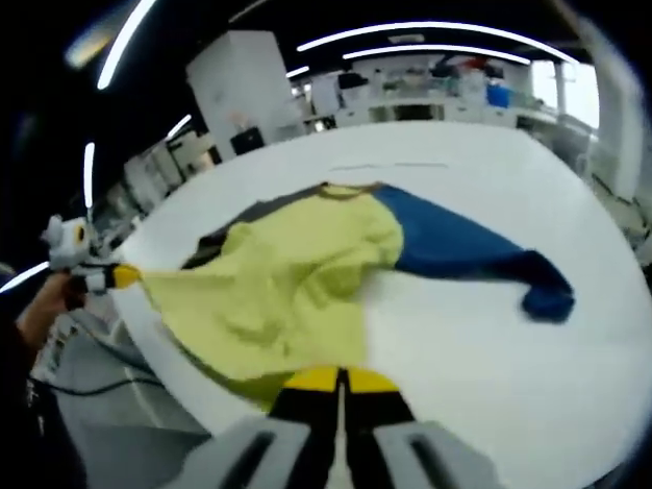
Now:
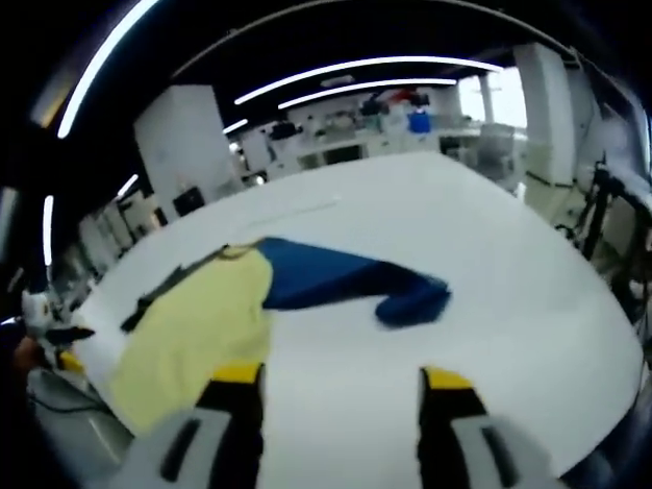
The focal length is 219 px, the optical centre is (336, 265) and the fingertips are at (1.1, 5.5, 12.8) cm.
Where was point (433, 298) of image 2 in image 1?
[570, 300]
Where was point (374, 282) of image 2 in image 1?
[517, 268]
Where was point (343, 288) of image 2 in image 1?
[484, 267]
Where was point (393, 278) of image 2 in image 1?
[537, 270]
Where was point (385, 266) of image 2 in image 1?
[535, 256]
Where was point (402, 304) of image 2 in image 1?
[550, 301]
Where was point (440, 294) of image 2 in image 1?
[571, 297]
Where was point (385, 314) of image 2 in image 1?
[533, 307]
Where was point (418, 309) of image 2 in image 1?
[557, 308]
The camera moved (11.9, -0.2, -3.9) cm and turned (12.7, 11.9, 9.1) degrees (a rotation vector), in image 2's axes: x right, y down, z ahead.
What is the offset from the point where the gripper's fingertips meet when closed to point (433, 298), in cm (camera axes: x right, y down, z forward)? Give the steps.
In image 1: (570, 300)
Lens distortion: too large to triangulate
Depth by eye ≈ 20.9 cm
Right of the camera ≈ 10.0 cm
Down from the camera ≈ 3.4 cm
From the fingertips = (right, down, depth) - fingertips = (10.0, 3.4, 20.9) - (1.1, 5.5, 12.8) = (8.9, -2.1, 8.1) cm
Would the fingertips close on that exact spot? no
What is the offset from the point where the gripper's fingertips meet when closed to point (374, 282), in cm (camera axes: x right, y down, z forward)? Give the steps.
In image 1: (517, 268)
Lens distortion: too large to triangulate
Depth by eye ≈ 24.4 cm
Right of the camera = (x - centre x) × depth / focal length = (374 - 336) × 24.4 / 219 = 4.2 cm
Down from the camera = (y - centre y) × depth / focal length = (282 - 265) × 24.4 / 219 = 1.9 cm
From the fingertips = (right, down, depth) - fingertips = (4.2, 1.9, 24.4) - (1.1, 5.5, 12.8) = (3.1, -3.6, 11.6) cm
Would the fingertips close on that exact spot? no
